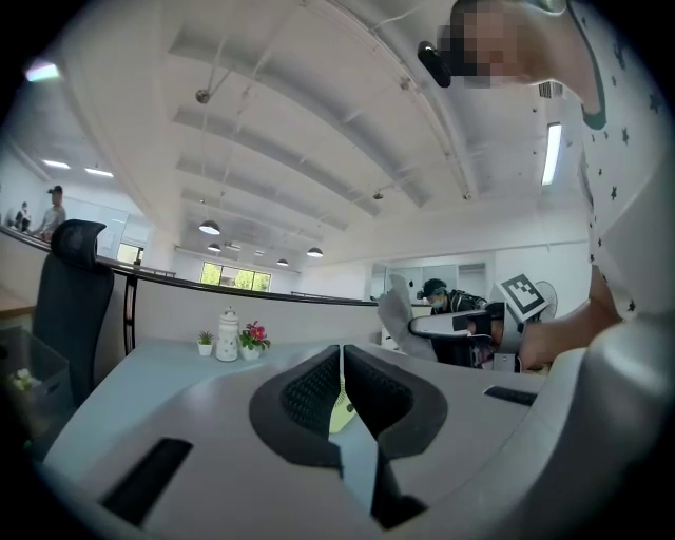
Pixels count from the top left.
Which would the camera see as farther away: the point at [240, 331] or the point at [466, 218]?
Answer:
The point at [466, 218].
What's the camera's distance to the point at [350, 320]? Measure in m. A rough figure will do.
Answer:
1.1 m.
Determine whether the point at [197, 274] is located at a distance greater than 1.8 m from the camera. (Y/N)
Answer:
Y.
